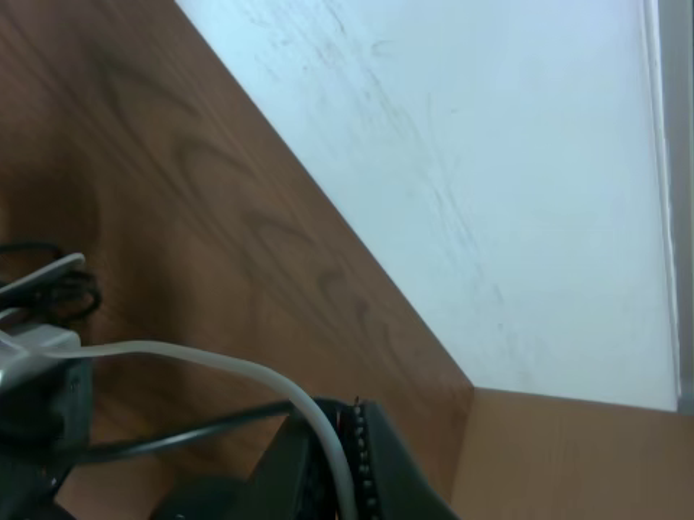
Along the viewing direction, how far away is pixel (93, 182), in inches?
~14.1 in
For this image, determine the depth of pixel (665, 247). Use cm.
~49.6 cm
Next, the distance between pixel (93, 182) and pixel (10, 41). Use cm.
~10.6 cm
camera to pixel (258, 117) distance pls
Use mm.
~503 mm
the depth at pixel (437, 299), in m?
~0.740 m
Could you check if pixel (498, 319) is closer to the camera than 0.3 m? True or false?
false
